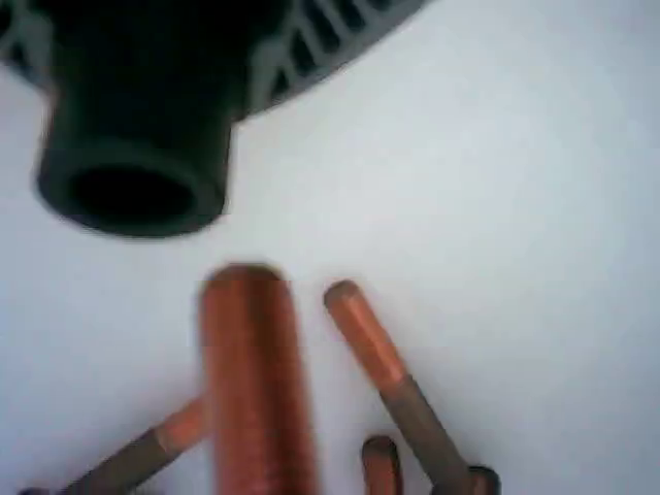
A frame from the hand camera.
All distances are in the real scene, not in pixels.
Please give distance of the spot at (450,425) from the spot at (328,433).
Roughly 5.4 centimetres.
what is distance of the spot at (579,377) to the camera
Roughly 21.3 centimetres.
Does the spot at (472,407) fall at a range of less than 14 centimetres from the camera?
No.
